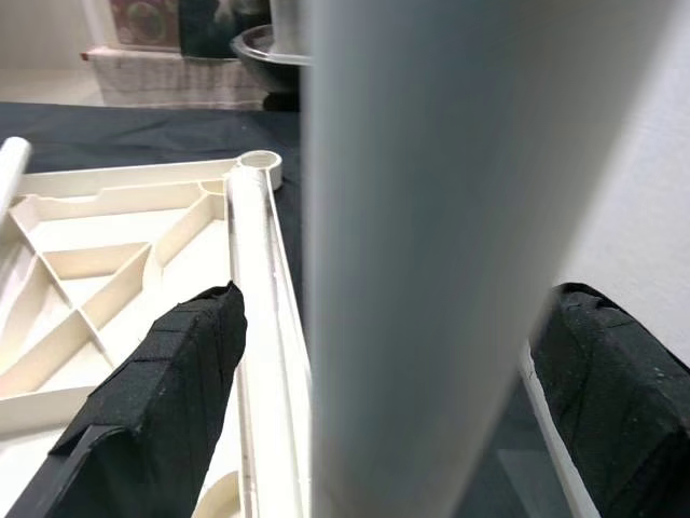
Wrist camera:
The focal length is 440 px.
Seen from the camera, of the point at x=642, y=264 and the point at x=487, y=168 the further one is the point at x=642, y=264.
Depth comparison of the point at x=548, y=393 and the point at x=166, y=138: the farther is the point at x=166, y=138.
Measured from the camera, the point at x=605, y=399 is 0.074 meters away.
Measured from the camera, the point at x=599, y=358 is 0.076 meters away.
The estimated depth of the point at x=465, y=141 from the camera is 0.065 meters.
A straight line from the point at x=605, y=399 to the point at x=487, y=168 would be 0.044 meters long.
